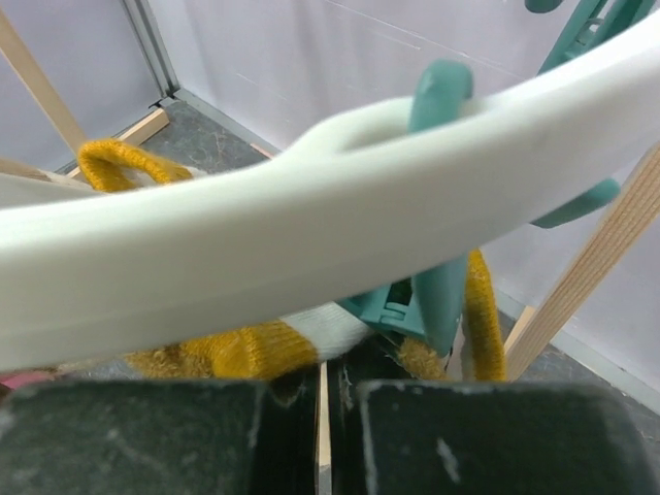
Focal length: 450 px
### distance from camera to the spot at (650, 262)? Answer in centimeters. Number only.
36.1

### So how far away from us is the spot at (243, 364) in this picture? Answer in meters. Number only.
0.083

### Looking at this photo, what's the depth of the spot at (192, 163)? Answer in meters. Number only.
0.650

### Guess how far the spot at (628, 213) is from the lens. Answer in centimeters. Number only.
15.4

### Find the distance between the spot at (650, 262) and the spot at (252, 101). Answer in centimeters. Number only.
52.0

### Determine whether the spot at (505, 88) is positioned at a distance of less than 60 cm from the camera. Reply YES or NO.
YES

